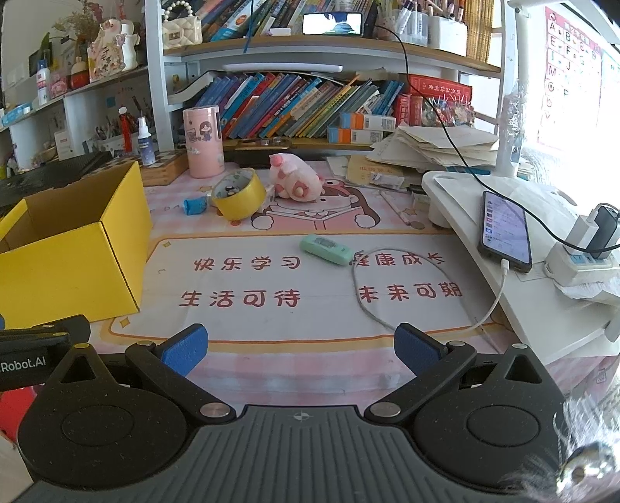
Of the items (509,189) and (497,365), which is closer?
(497,365)

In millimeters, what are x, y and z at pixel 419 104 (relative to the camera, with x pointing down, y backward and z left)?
(-442, -701, -347)

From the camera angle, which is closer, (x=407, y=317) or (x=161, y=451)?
(x=161, y=451)

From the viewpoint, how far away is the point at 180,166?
2.092ft

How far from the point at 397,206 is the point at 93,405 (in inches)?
20.15

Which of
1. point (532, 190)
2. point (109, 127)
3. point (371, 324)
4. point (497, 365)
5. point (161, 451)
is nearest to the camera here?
point (161, 451)

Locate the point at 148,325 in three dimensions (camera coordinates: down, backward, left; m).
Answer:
(0.073, -0.271, 0.160)

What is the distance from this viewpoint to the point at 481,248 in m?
0.284

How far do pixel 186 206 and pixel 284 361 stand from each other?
0.330 metres

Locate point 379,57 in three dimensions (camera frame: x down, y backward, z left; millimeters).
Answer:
(-586, -680, -234)

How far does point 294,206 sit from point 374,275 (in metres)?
0.212

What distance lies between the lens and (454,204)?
0.365 m

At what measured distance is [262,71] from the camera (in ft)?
2.135

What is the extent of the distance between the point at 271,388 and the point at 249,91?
729 millimetres

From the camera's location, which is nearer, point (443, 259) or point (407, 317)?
point (407, 317)

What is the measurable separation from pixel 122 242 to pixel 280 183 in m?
0.288

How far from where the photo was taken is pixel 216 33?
0.557 metres

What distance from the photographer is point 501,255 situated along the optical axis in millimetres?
268

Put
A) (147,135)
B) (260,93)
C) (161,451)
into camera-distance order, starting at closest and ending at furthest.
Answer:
(161,451)
(147,135)
(260,93)

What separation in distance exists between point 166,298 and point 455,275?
0.355 meters

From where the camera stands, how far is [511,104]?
0.376 metres

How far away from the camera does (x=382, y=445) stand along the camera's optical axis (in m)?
0.045

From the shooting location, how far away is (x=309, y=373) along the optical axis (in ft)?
0.767
